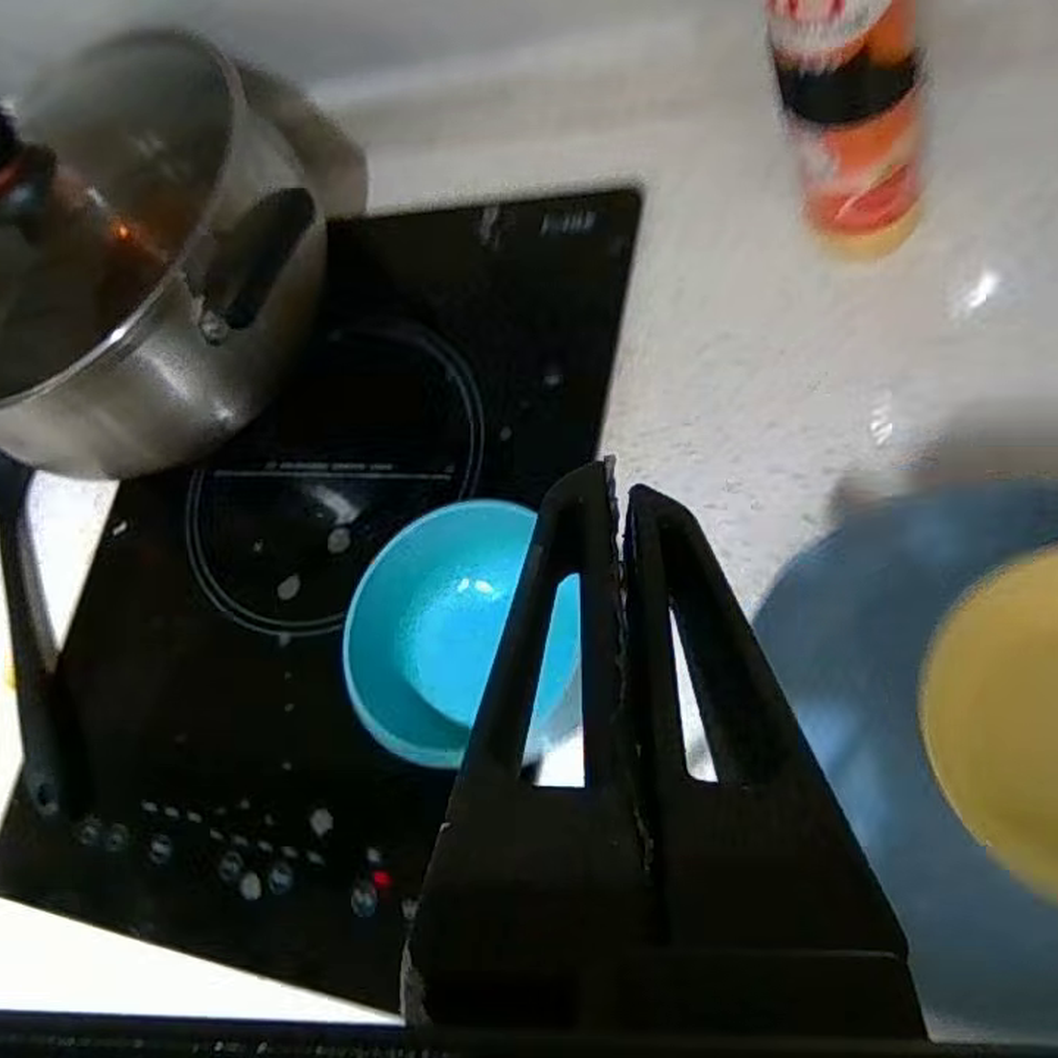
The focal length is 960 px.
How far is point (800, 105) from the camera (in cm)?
38.5
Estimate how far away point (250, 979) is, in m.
0.43
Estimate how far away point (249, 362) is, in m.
0.48
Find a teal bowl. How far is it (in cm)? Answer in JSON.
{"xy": [434, 597], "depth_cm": 44.7}
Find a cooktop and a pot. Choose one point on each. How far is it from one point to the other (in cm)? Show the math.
Cooktop: at (244, 854), depth ≈ 45.9 cm
Pot: at (100, 369), depth ≈ 43.8 cm
Offset across the image ≈ 23.9 cm
Depth offset = 45.9 - 43.8 = 2.1 cm
Total distance = √(offset across the image² + depth offset²) = √(23.9² + 2.1²) = 24.0 cm
